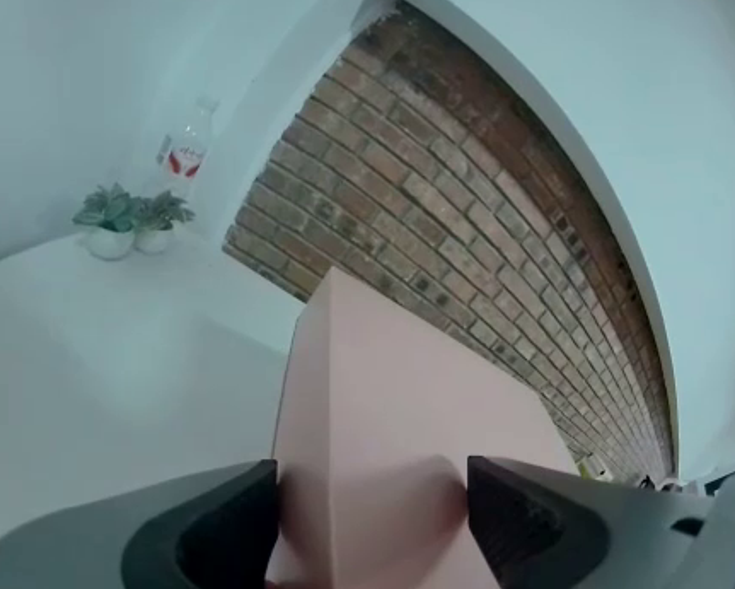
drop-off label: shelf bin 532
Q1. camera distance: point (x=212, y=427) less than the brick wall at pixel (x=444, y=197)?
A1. Yes

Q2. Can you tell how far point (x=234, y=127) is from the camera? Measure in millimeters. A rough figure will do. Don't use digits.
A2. Four hundred twenty-four millimetres

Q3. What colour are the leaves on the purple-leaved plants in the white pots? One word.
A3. Green

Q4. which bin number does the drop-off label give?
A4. bin 532

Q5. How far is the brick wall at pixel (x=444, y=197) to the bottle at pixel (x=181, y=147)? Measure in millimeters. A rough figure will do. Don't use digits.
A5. Five hundred sixty-five millimetres

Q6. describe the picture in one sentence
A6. A wide-angle gripper view of a pale pink box-like object between two dark-tipped fingers, with a white surface, small potted plants, a clear bottle and a brick wall behind.

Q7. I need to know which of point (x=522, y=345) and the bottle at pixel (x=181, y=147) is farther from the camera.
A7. Point (x=522, y=345)

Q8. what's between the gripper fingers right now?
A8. a pale pink box-shaped object

